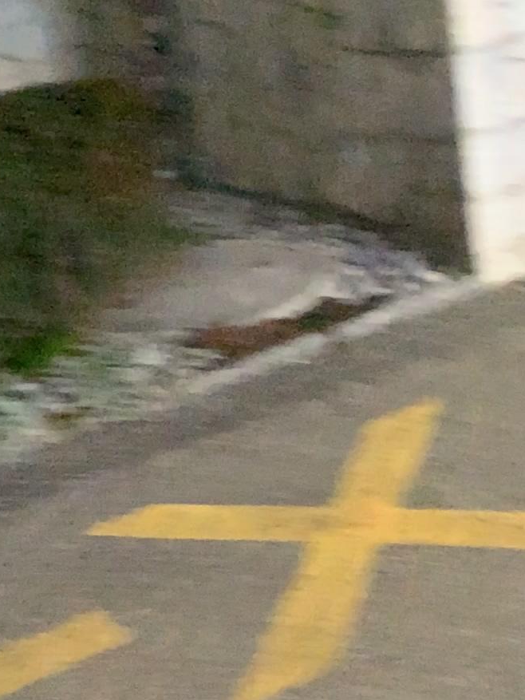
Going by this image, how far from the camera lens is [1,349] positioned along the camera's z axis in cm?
394

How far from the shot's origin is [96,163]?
4.48 m

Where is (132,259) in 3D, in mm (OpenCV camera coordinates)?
(-441, -308, 4279)

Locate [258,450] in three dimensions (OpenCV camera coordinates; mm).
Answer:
(-12, 259, 3286)

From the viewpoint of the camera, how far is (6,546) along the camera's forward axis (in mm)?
3008

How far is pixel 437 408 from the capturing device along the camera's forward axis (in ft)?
10.7

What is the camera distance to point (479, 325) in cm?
377

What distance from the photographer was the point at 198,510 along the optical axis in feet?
9.17

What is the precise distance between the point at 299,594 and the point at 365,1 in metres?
2.23

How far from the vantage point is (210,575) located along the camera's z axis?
276 centimetres

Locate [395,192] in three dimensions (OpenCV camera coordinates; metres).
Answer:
(0.45, -0.53, 4.28)

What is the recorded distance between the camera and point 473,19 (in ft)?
12.9

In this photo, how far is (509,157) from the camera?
4.05 meters
